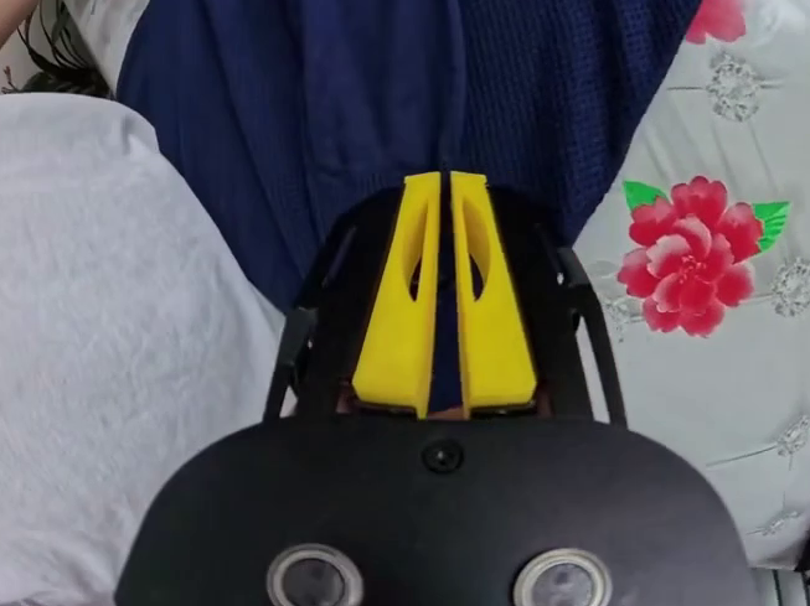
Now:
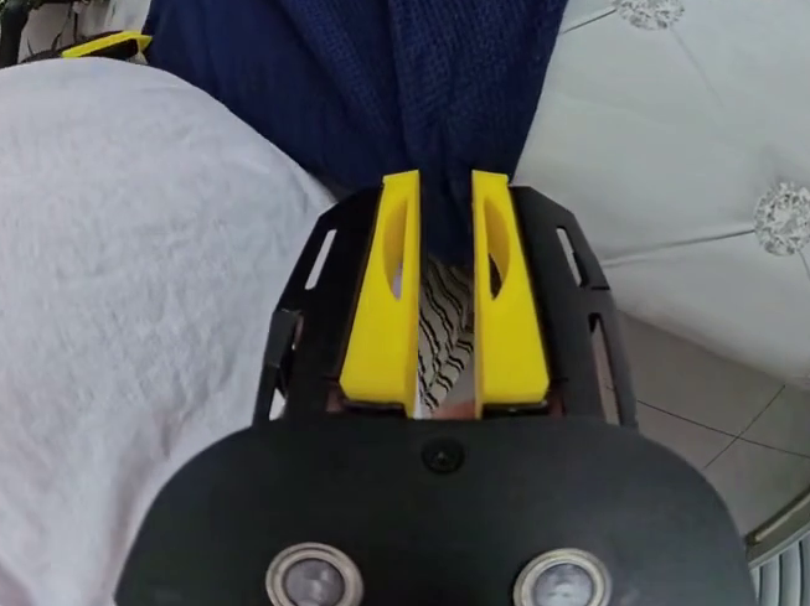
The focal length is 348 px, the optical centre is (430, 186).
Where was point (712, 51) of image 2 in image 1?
[631, 374]
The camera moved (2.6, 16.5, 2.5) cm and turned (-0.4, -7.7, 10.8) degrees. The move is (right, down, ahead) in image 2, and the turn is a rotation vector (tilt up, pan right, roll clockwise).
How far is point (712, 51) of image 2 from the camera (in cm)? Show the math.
Match in image 1: (631, 374)
Lens distortion: too large to triangulate
Depth ≈ 14.2 cm
